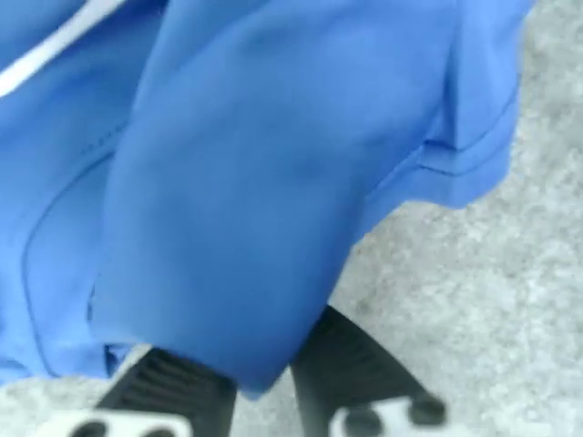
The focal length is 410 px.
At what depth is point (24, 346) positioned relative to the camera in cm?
13.1

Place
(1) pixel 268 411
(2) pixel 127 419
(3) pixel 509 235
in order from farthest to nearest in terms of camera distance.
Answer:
(1) pixel 268 411, (3) pixel 509 235, (2) pixel 127 419

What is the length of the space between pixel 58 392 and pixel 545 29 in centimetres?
20.3

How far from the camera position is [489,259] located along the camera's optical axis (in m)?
0.135

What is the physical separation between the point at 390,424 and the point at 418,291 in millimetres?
75

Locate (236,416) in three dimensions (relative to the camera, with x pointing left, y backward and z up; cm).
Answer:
(2.1, -16.2, -7.7)

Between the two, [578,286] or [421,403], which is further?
[578,286]

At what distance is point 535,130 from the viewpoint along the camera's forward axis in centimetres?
11.9

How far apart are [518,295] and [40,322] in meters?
0.155

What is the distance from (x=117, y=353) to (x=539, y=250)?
0.145m

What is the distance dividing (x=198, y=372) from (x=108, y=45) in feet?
0.277

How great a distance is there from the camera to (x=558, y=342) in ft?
0.483

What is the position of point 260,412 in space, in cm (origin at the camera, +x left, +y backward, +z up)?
(1.2, -16.2, -7.6)

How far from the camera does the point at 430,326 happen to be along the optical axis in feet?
0.477

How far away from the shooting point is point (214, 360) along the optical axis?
0.335 ft

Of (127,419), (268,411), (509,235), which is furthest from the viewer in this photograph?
(268,411)

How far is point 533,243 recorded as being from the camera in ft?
0.436

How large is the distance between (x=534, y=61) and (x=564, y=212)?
1.89 inches

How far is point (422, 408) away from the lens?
0.075 metres

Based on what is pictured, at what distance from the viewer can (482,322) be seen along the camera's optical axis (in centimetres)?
14.4

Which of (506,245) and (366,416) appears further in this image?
(506,245)

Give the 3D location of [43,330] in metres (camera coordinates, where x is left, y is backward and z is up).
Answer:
(0.076, -0.128, -0.034)

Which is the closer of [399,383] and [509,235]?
[399,383]
